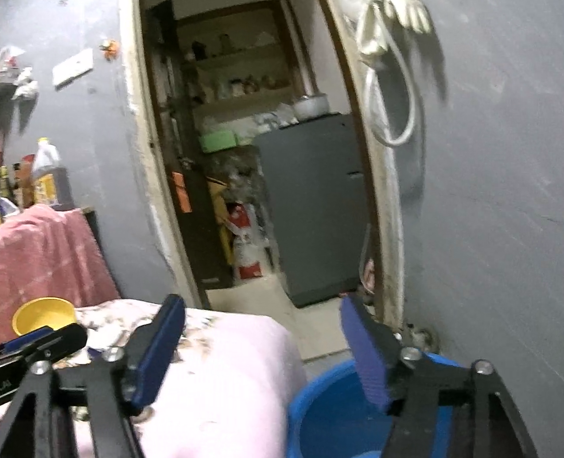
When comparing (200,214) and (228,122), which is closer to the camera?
(200,214)

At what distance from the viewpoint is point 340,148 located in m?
1.169

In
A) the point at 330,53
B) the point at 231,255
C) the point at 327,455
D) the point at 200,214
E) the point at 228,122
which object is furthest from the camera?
the point at 228,122

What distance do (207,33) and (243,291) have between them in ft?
6.574

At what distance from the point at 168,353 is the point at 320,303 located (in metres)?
1.309

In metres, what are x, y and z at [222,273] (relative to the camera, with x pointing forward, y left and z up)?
(1.696, 0.377, -0.285)

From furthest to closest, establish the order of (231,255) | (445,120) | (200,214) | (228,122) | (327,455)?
1. (228,122)
2. (231,255)
3. (200,214)
4. (445,120)
5. (327,455)

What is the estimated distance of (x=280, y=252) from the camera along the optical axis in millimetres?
1233

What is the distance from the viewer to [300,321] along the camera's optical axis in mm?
1221

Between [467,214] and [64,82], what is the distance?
1321mm

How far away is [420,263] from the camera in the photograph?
2.931 ft

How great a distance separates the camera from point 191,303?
2.797 ft

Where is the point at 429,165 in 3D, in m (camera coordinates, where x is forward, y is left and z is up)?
(0.741, -0.459, 0.194)

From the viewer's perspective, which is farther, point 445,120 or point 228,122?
point 228,122

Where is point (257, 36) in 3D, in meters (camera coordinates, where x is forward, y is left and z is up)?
(1.772, 0.164, 1.542)

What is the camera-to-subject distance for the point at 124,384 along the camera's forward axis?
6.4 cm

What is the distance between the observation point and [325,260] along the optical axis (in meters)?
1.270

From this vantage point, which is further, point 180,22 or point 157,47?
point 180,22

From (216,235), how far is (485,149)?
1.483m

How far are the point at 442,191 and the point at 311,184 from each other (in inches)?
23.38

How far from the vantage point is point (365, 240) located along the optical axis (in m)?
1.254

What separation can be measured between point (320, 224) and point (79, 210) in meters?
0.965

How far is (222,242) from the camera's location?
1758 mm
